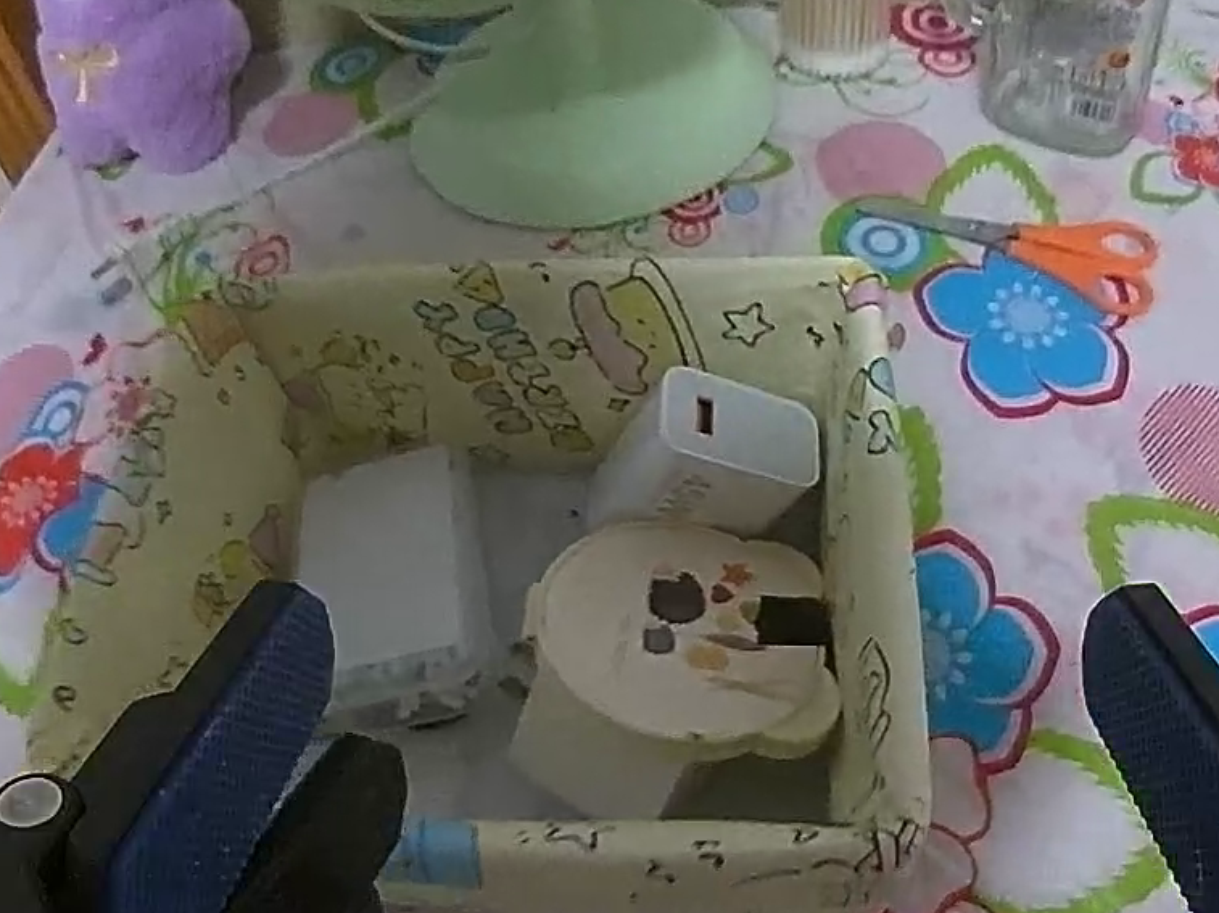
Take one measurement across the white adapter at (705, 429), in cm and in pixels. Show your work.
Actual size ≈ 4.2 cm
Endpoints: (702, 526), (707, 373)
Size in pixels = √((707 - 702)² + (526 - 373)²) = 153 px
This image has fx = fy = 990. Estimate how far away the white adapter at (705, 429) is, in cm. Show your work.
Distance = focal length · actual size / size in pixels = 990 · 4.2 / 153 = 27.2 cm
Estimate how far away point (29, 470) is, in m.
0.342
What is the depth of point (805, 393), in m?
0.282
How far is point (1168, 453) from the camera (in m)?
0.318
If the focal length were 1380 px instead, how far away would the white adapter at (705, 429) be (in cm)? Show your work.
Distance = focal length · actual size / size in pixels = 1380 · 4.2 / 153 = 37.9 cm
